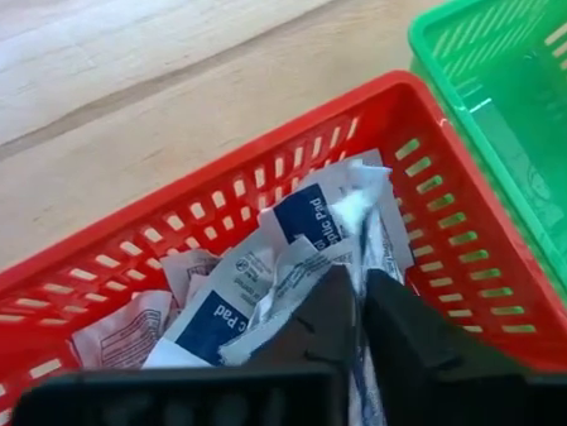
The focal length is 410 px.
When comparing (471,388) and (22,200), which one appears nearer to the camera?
(471,388)

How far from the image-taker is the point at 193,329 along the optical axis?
0.120m

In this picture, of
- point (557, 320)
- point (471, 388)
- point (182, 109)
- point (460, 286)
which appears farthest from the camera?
point (182, 109)

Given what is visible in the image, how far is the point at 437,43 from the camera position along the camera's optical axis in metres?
0.137

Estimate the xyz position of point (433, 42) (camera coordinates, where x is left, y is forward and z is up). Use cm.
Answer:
(-5.1, 13.4, 5.8)

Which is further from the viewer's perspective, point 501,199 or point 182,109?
point 182,109

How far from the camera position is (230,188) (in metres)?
0.122

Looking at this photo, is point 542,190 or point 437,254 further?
point 542,190

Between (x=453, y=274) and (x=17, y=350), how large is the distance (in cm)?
14.2

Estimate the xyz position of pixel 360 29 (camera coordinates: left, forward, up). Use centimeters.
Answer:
(-3.6, 18.6, 8.5)

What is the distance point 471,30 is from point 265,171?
94 millimetres

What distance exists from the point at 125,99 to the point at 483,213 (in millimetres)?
141

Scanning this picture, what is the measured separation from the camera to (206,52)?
177 millimetres

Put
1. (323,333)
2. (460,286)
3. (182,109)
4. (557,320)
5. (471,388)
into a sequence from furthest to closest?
1. (182,109)
2. (460,286)
3. (557,320)
4. (323,333)
5. (471,388)

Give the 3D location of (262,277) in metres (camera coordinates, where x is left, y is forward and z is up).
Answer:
(0.006, 0.130, -0.020)

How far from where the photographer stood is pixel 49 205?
16.1 cm

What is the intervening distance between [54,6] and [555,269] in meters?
0.208

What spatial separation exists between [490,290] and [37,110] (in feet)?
0.589

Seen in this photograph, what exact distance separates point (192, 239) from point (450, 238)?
0.088 m

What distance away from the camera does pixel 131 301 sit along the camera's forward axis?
5.52 inches

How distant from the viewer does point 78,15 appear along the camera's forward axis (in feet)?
0.572

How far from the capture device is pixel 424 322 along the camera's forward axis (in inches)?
2.81

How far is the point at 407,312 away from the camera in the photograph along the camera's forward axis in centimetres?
7.6
